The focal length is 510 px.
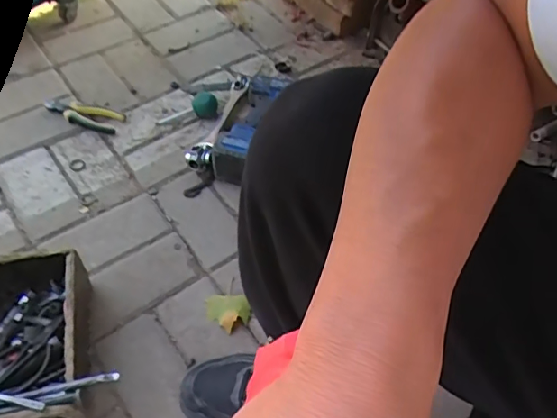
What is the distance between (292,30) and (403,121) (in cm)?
89.4

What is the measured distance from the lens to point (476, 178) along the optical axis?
0.24m

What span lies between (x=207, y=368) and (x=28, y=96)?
2.083ft

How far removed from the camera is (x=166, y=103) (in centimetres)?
97.0

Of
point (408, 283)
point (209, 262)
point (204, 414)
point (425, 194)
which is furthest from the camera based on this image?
point (209, 262)

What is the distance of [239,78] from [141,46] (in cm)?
25.1

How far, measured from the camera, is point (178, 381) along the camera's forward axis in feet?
2.28

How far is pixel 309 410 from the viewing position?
187mm

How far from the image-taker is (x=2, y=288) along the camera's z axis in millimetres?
714

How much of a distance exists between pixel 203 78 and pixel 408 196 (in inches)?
33.28

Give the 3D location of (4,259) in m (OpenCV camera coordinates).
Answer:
(-0.357, 0.066, 0.669)

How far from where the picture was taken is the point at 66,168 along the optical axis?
2.899ft

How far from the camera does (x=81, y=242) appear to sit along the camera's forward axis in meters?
0.79

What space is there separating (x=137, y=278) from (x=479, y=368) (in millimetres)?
556

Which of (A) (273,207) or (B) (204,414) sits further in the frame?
(B) (204,414)

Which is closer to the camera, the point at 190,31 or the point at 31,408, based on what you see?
the point at 31,408

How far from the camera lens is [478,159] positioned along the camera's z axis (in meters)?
0.25

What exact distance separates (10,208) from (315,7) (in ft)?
2.33

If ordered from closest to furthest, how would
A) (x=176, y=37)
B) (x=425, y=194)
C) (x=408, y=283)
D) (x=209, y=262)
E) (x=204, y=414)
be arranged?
(x=408, y=283) → (x=425, y=194) → (x=204, y=414) → (x=209, y=262) → (x=176, y=37)

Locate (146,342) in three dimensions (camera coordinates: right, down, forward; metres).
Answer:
(-0.181, 0.184, 0.704)

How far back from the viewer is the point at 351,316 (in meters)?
0.20

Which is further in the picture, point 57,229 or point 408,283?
point 57,229

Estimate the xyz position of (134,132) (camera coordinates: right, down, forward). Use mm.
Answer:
(-261, -138, 929)
